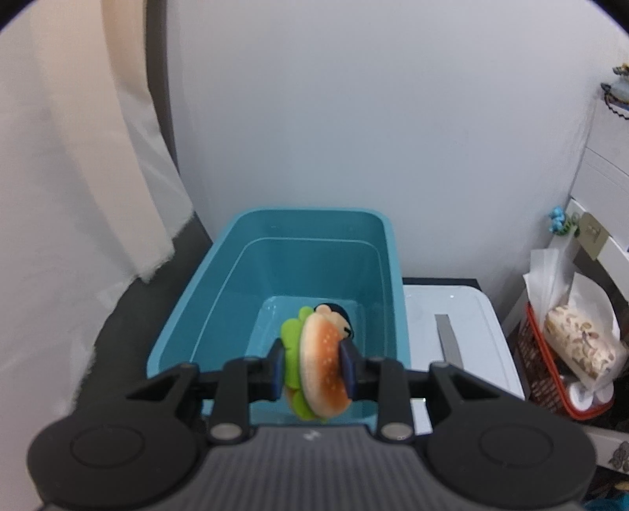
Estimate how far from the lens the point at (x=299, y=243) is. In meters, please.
0.392 meters.

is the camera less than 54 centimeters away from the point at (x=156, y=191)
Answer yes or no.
Yes.

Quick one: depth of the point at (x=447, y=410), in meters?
0.066 meters.

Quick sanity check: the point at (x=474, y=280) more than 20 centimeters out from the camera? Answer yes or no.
Yes.

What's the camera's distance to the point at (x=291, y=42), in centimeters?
26.2 centimeters.

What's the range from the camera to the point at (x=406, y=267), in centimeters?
46.9 centimeters.

